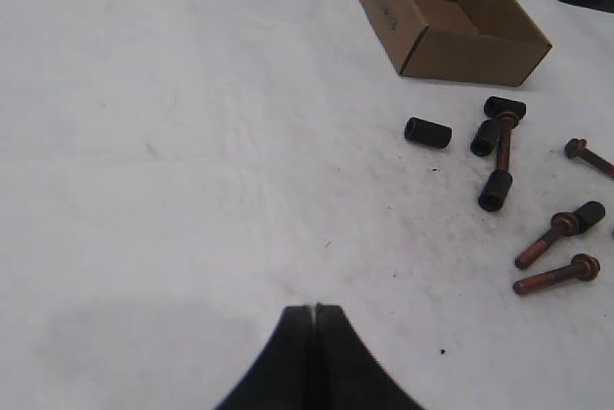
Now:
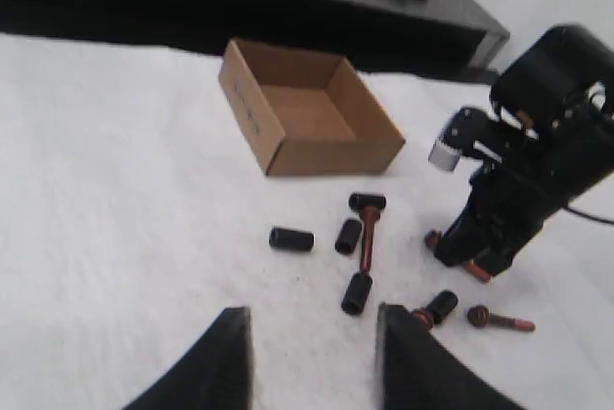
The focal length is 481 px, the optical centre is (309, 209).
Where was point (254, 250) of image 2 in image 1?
[390, 138]
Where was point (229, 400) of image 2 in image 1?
on the gripper
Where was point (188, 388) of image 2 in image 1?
on the gripper
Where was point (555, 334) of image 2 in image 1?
out of view
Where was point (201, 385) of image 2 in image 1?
on the gripper
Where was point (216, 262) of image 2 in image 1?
[354, 144]
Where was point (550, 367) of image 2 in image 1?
out of view
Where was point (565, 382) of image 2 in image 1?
out of view
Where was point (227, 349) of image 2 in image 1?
on the gripper
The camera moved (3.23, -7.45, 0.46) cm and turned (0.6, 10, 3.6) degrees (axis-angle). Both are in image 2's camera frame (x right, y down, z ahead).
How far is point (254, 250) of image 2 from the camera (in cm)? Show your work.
Match in image 1: (390, 138)
Lens distortion: small
With the camera's turn undone = (390, 138) rotated by (-0.6, -10, -3.6) degrees = (301, 142)
Parallax in y = 142 - 250 = -108 px
Pixels from centre = 142 - 209 = -67 px
Depth = (focal length * move down - pixels from centre * move ahead) / parallax = (481 * (-7.45) - (-67) * 0.46) / (-108) = (-3583.45 - (-30.82)) / (-108) = -3552.63 / (-108) = 32.9 cm
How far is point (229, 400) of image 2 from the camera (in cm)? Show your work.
Match in image 1: it moves with the camera, so can't triangulate
Depth by eye ~ 9.4 cm
